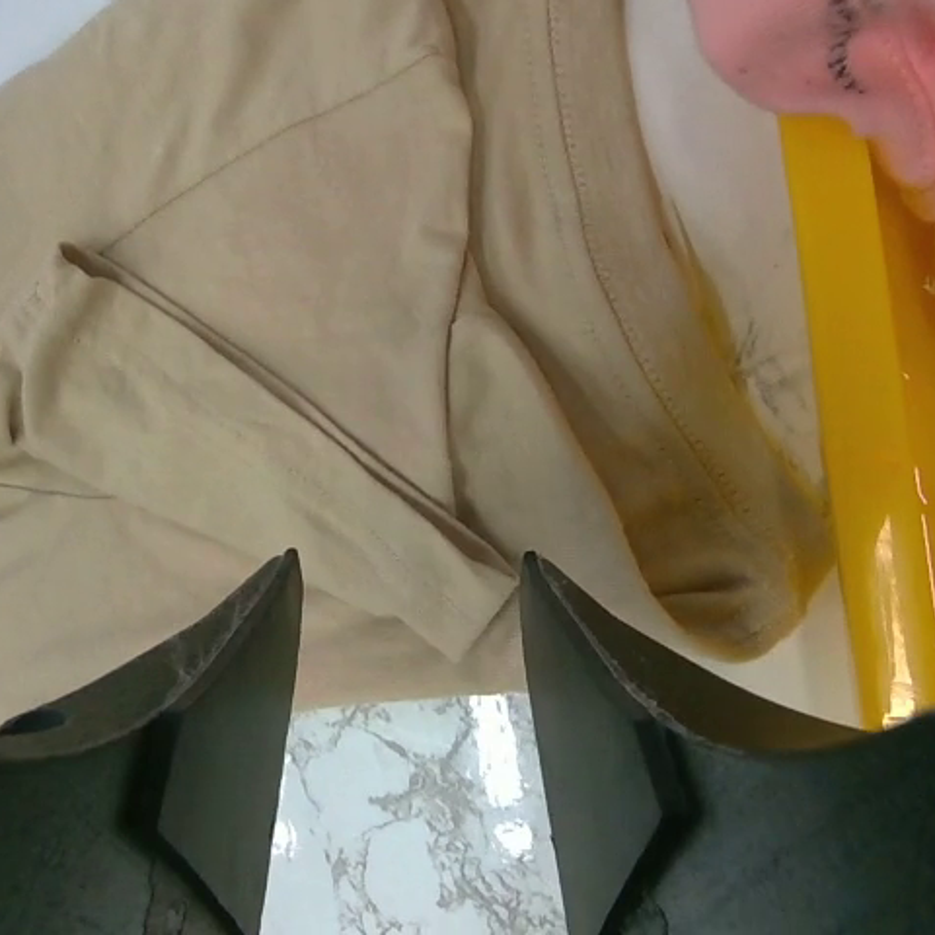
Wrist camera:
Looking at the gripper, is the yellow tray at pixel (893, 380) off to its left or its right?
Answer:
right
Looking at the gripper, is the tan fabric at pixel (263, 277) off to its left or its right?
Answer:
left
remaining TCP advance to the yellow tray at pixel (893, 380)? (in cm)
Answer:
0.9cm
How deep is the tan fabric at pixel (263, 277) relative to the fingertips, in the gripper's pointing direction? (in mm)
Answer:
115mm
